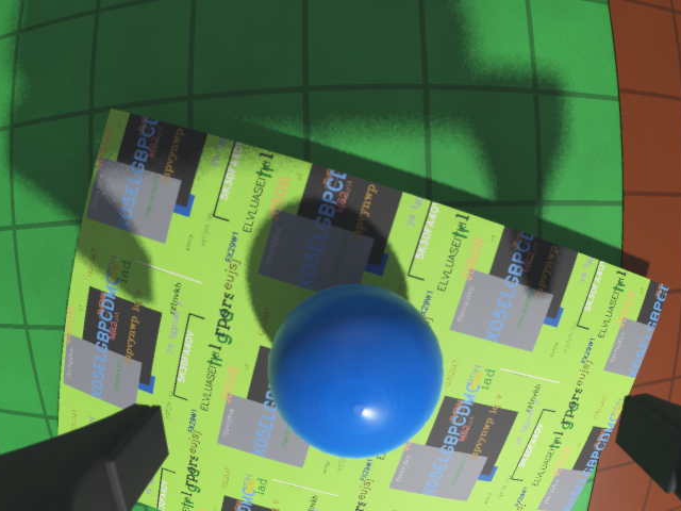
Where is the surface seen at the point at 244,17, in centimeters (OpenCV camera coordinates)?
(-3.1, -7.5, 13.1)

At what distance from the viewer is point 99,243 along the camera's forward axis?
129 mm

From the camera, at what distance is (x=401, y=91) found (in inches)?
5.29

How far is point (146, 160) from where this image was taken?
0.414 feet

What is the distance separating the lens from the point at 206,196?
12.7cm

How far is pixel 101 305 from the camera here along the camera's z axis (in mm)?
132

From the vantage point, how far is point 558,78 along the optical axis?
0.133 metres

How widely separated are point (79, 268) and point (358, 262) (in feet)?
0.286

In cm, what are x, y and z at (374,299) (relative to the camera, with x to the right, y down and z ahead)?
(0.7, 1.0, 10.1)

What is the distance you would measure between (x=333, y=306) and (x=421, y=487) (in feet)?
0.267

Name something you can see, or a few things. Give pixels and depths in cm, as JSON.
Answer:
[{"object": "ball", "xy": [355, 371], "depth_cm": 9.0}, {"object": "book", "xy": [294, 230], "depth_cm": 12.8}]

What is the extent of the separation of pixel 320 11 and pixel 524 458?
16.0 cm

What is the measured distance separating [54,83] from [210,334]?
10.3 centimetres

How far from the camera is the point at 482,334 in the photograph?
13.2 centimetres

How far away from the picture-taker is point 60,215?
0.140 metres
